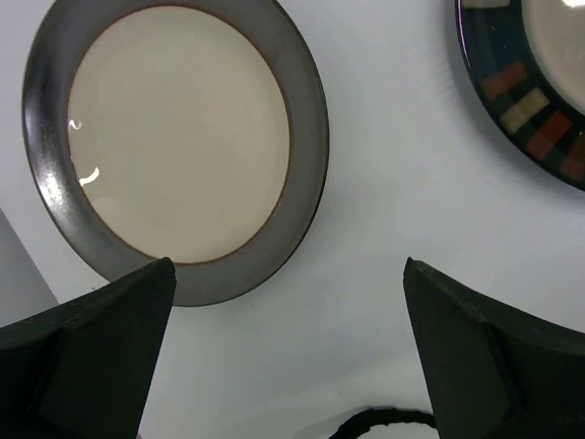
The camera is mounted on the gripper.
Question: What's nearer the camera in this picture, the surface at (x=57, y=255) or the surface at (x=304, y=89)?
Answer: the surface at (x=304, y=89)

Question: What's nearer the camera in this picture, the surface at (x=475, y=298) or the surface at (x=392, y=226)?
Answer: the surface at (x=475, y=298)

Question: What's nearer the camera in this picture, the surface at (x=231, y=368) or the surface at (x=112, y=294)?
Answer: the surface at (x=112, y=294)

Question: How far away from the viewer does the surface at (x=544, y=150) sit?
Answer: 200 mm

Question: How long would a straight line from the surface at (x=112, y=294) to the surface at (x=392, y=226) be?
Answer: 180 mm

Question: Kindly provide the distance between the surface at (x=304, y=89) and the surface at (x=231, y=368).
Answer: 215 mm

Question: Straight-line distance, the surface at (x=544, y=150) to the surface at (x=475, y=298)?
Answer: 141 mm

